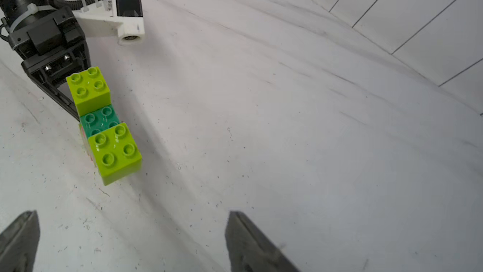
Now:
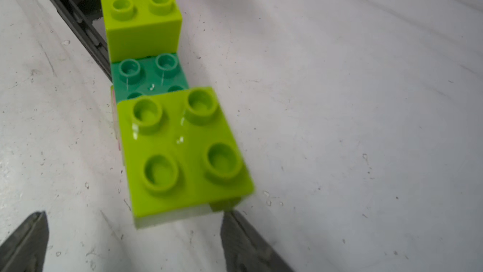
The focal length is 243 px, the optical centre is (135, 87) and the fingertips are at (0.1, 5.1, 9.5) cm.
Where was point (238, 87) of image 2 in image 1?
[157, 104]
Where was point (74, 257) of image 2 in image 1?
[76, 226]
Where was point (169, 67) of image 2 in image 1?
[108, 113]
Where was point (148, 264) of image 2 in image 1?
[118, 218]
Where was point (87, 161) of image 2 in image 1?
[72, 172]
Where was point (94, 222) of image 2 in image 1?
[84, 205]
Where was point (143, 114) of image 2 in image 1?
[99, 140]
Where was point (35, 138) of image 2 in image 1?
[36, 167]
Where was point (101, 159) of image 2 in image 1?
[80, 168]
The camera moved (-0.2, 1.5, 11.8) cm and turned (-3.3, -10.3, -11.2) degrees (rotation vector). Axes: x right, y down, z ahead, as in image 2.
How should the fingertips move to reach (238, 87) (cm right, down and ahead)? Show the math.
In image 1: (157, 104)
Lens distortion: small
Without the rotation = (157, 104) rotated by (3.3, 10.3, 11.2) degrees = (199, 99)
Shift in x = 199 - 238 = -39 px
Pixels from centre = 199 - 135 = 64 px
Depth = (focal length × move right - pixels from centre × move ahead) / shift = (243 × (-0.2) - 64 × 11.8) / (-39) = (-48.6 - 755.2) / (-39) = -803.8 / (-39) = 20.6 cm
Right of the camera = (x - centre x) × depth / focal length = (238 - 135) × 20.6 / 243 = 8.7 cm
Down from the camera = (y - centre y) × depth / focal length = (87 - 87) × 20.6 / 243 = 0.0 cm
From the fingertips = (right, down, depth) - fingertips = (8.7, 0.0, 20.6) - (0.1, 5.1, 9.5) = (8.6, -5.1, 11.1) cm
Between the fingers? no
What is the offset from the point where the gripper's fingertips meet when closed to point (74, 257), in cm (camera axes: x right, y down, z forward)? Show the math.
In image 1: (76, 226)
Lens distortion: small, but non-square pixels can throw off triangulation
Depth by eye ≈ 13.5 cm
Right of the camera ≈ -3.4 cm
Down from the camera ≈ 8.8 cm
From the fingertips = (right, down, depth) - fingertips = (-3.4, 8.8, 13.5) - (0.1, 5.1, 9.5) = (-3.5, 3.7, 4.0) cm
Between the fingers? no
